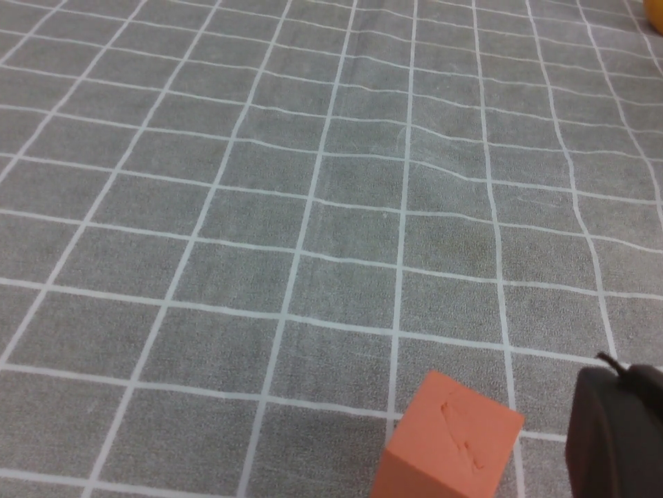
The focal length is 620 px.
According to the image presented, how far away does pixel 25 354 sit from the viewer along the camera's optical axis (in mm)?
242

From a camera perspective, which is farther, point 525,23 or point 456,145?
point 525,23

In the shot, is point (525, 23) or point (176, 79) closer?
point (176, 79)

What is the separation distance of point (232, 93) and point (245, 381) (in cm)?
20.9

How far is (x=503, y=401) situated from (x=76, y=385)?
0.160 meters

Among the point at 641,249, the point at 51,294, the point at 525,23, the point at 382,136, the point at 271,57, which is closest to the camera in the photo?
the point at 51,294

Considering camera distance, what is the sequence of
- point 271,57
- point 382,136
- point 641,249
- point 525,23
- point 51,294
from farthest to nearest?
1. point 525,23
2. point 271,57
3. point 382,136
4. point 641,249
5. point 51,294

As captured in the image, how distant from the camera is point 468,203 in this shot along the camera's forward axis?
331 millimetres

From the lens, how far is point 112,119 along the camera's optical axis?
1.171 feet

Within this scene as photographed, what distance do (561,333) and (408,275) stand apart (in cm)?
7.3

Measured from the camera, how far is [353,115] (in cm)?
38.6

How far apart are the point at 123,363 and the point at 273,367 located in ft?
0.183

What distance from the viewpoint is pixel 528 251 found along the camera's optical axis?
30.7cm

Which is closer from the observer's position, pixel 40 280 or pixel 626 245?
pixel 40 280

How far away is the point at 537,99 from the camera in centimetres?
42.6

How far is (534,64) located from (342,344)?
0.310 metres

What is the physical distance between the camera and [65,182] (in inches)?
12.40

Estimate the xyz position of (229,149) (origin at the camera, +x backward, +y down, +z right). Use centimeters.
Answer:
(-34.8, -5.5, -5.6)

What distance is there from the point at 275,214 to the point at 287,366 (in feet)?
0.302

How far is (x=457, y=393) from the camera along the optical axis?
0.203 m

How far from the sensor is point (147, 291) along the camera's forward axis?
269 mm

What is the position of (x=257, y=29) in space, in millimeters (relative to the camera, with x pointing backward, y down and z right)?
(-454, -157, -53)

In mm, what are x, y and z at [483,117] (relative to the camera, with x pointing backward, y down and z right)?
(-399, -85, 99)
